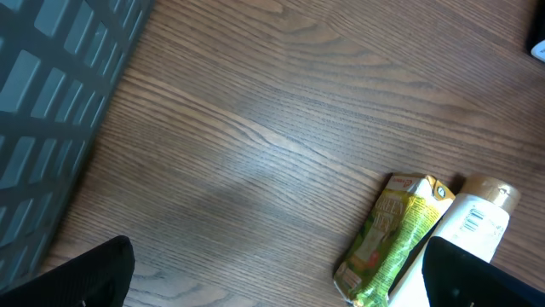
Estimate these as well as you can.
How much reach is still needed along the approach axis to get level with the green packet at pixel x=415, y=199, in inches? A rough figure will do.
5in
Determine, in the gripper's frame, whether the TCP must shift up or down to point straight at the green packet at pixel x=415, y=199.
down
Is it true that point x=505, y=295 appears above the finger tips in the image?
no
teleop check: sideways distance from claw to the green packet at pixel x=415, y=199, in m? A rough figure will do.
right: 0.12m
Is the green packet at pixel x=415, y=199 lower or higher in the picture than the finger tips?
higher
